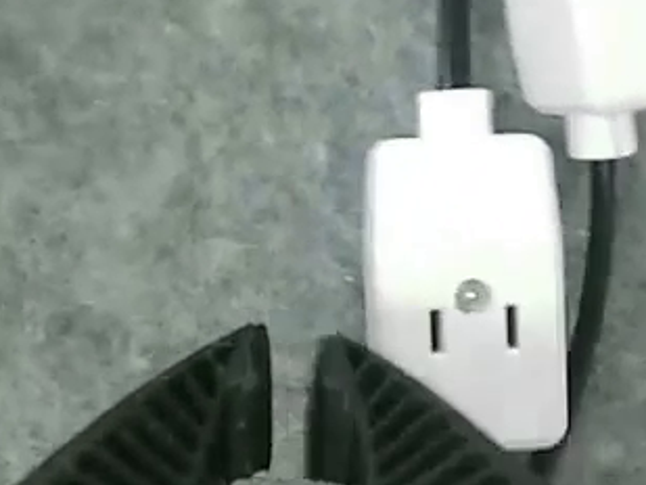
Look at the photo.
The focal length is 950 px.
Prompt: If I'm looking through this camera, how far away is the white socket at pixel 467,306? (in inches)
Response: 6.0 in

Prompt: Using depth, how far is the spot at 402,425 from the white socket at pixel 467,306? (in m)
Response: 0.040 m

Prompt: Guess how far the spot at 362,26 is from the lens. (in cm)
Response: 16.2 cm

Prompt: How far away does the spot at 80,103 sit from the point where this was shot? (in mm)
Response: 161 mm

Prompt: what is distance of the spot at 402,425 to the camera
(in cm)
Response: 11.5 cm

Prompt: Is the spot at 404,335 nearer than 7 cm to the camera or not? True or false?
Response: false

